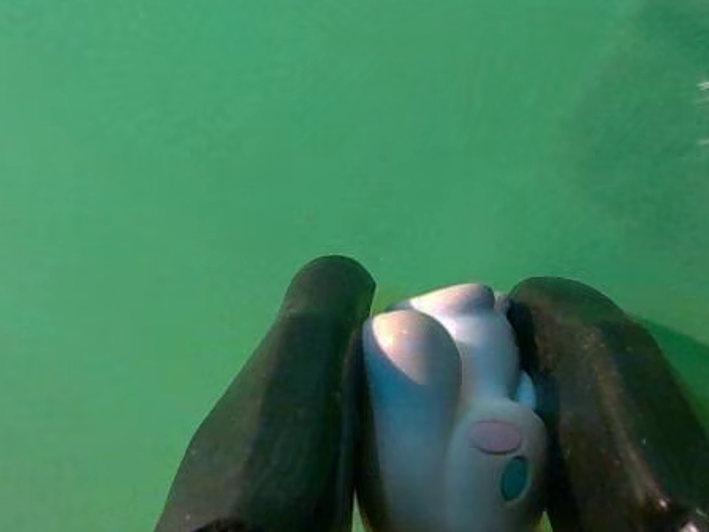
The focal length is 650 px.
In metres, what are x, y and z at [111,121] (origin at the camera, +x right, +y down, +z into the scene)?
(-0.055, -0.033, 0.148)

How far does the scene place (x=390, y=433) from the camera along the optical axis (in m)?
0.075

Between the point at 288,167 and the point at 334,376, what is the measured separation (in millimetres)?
72

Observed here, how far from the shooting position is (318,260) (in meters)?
0.096

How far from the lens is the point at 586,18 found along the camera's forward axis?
0.102 m

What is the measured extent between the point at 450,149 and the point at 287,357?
0.061 meters

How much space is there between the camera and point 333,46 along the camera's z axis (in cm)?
12.2

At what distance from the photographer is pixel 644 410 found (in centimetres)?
6.2

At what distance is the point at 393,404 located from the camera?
0.246 ft

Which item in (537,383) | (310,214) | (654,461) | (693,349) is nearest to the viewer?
(654,461)

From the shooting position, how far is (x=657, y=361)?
6.8cm

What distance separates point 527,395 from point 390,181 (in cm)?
5.6

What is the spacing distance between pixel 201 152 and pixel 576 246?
0.267 ft

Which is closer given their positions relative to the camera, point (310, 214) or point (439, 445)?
point (439, 445)

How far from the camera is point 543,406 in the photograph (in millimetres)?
78

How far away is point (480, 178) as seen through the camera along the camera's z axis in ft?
0.381

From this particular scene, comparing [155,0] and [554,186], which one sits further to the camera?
[155,0]

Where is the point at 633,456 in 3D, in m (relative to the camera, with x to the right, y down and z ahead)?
(0.026, 0.018, 0.059)

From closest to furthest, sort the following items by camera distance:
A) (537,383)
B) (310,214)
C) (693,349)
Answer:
(537,383) → (693,349) → (310,214)

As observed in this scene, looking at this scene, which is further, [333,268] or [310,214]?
[310,214]

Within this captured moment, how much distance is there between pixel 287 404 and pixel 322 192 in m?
0.071

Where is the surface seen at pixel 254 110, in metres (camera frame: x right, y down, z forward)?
(-0.021, -0.032, 0.133)

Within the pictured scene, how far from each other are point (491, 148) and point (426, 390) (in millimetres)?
55
